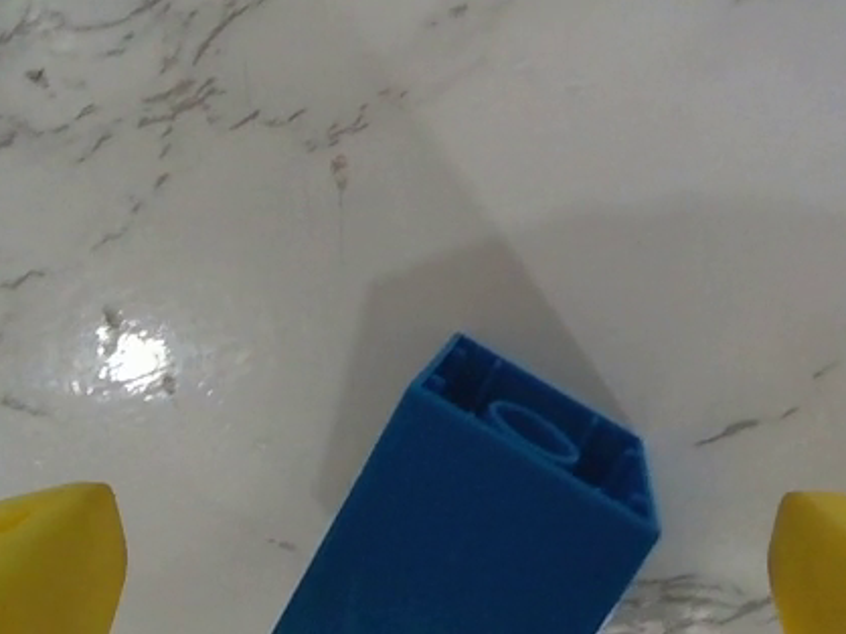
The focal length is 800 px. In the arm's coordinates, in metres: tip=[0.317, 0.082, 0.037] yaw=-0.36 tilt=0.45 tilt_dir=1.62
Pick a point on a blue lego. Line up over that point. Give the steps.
Blue lego: pixel (482, 519)
Going straight down, the gripper lands at: (447, 531)
Gap right in the image ≈ 0.005 m
Gap up in the image ≈ 0.003 m
Image right, in the arm's axes = (cos(yaw), sin(yaw)) = (cos(-0.36), sin(-0.36)) = (0.936, -0.352)
Image up, in the arm's axes = (-sin(yaw), cos(yaw)) = (0.352, 0.936)
Move = gap right × image right + gap up × image up = 0.005 × (0.936, -0.352) + 0.003 × (0.352, 0.936) = (0.006, 0.001) m
Goal = tip + move = (0.317, 0.082) + (0.006, 0.001) = (0.323, 0.083) m
Distance to move = √(0.006² + 0.001²) = 0.006 m
Lined up already (within 0.02 m)? 0.006 < 0.02, so yes
